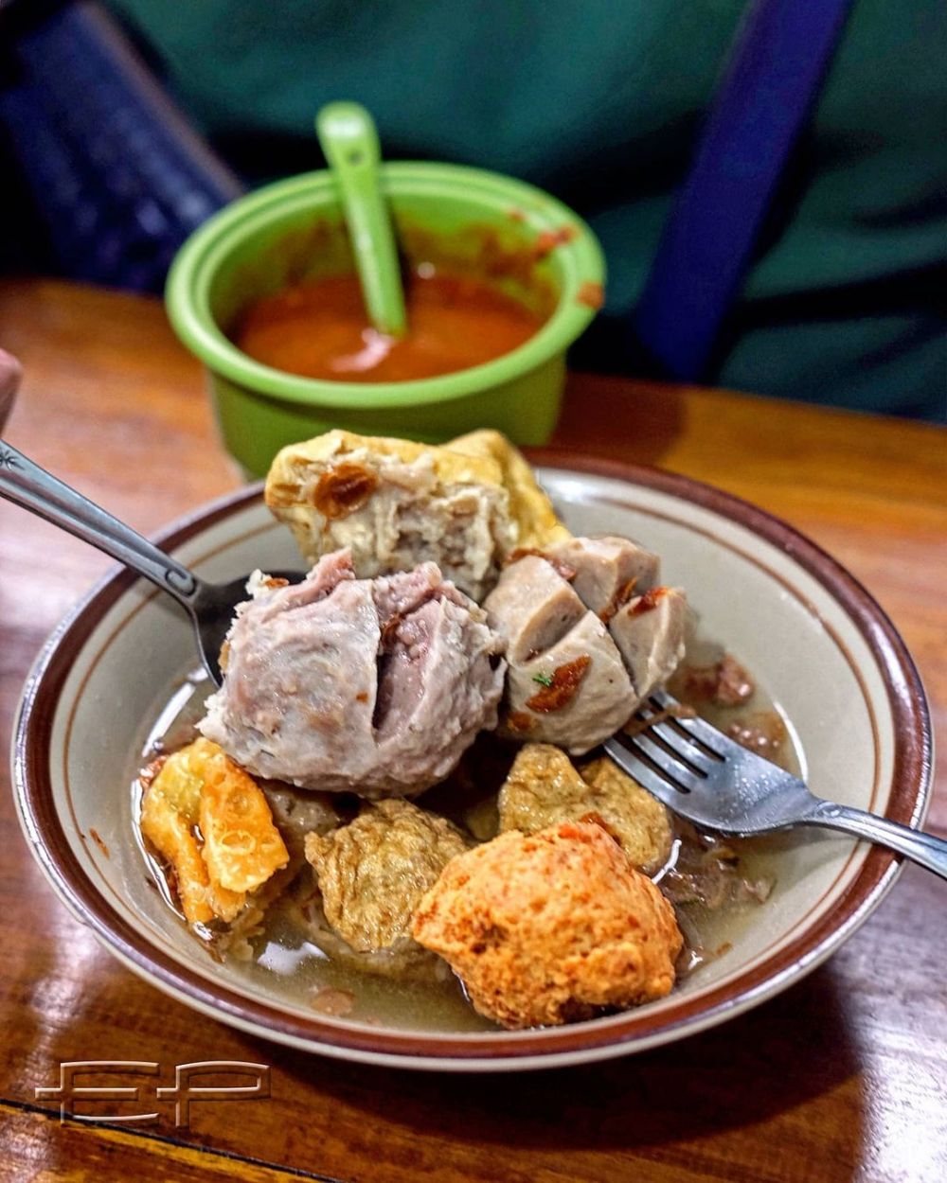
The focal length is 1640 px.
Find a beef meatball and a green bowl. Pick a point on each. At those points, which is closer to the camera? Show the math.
Beef meatball: pixel (355, 681), depth ~ 33.6 cm
Green bowl: pixel (425, 231), depth ~ 50.1 cm
Compare the depths: 33.6 < 50.1
Answer: beef meatball
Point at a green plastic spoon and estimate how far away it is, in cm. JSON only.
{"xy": [364, 209], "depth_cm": 48.3}
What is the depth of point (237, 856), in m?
0.342
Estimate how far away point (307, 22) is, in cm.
53.6
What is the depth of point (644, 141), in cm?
52.3
